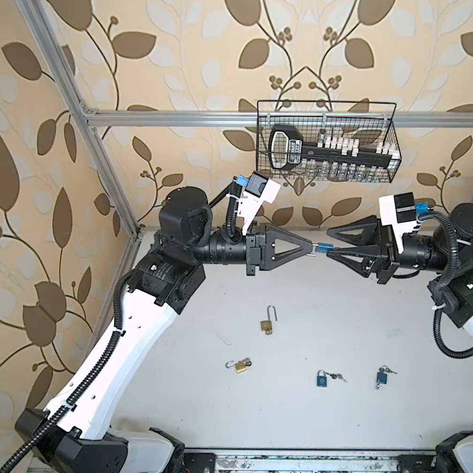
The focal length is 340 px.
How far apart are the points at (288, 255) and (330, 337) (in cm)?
49.3
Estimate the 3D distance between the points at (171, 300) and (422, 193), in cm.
96.0
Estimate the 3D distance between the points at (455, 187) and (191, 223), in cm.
96.5
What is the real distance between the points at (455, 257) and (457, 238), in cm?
10.2
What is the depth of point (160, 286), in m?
0.47
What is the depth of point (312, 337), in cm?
96.8
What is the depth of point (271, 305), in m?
1.02
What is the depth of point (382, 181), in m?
0.91
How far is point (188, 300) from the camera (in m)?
0.51
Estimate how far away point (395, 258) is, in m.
0.51
